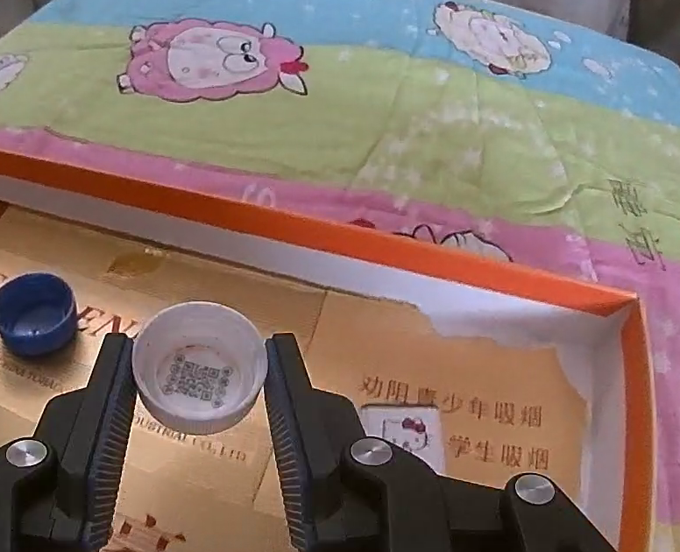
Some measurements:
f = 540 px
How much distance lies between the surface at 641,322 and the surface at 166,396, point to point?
15.1 centimeters
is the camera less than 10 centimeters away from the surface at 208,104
No
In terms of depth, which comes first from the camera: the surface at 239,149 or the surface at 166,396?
The surface at 166,396
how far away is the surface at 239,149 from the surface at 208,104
4.3 centimeters
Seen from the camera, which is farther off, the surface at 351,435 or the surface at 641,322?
The surface at 641,322
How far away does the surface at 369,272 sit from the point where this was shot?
18.9 centimeters
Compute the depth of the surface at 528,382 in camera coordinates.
18.2 centimeters
